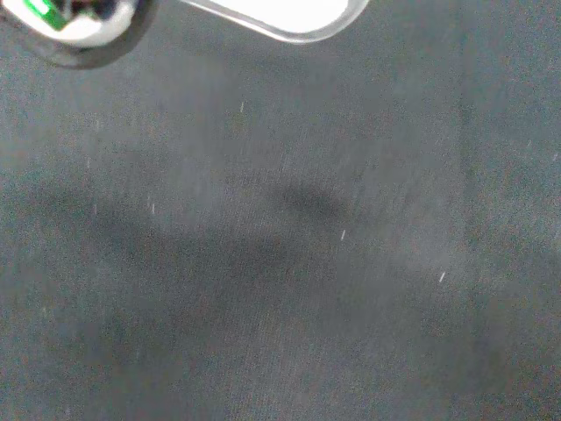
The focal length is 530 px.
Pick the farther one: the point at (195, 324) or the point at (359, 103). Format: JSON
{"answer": "point at (359, 103)"}

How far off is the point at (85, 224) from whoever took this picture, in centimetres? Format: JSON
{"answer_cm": 14.1}

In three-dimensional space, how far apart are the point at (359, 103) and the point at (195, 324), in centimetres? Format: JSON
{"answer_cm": 10.1}

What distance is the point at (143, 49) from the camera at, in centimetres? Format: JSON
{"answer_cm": 18.9}

